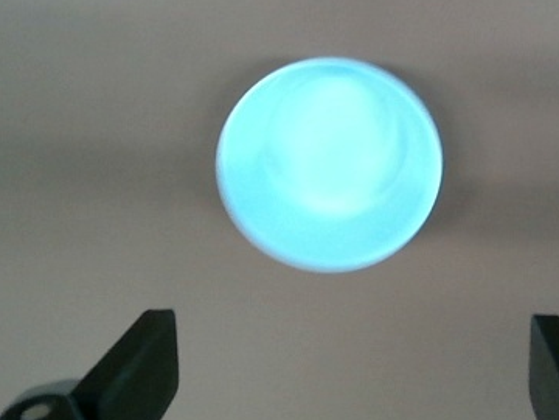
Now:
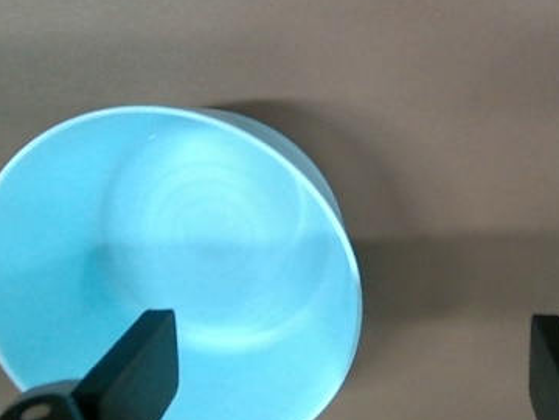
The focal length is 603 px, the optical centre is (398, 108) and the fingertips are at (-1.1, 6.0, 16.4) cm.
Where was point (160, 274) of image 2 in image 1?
[296, 161]
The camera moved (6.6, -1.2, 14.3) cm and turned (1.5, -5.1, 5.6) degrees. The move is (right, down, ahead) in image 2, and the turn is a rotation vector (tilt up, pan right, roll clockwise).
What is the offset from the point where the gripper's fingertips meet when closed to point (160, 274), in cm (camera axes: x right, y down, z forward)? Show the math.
Same point in image 1: (296, 161)
Lens distortion: small
Corrected for the turn = (296, 161) rotated by (-1.5, 5.1, -5.6) degrees = (357, 183)
Parallax in x = 357 - 160 = 197 px
Pixels from centre = 357 - 398 = -41 px
Depth = (focal length * move right - pixels from centre * move ahead) / parallax = (603 * 6.6 - (-41) * 14.3) / 197 = (3979.8 - (-586.3)) / 197 = 4566.1 / 197 = 23.2 cm
Right of the camera = (x - centre x) * depth / focal length = (160 - 398) * 23.2 / 603 = -9.2 cm
Down from the camera = (y - centre y) * depth / focal length = (274 - 108) * 23.2 / 603 = 6.4 cm
Offset = (right, down, depth) - fingertips = (-9.2, 6.4, 23.2) - (-1.1, 6.0, 16.4) = (-8.1, 0.4, 6.8) cm
Is that point where the fingertips would close? no
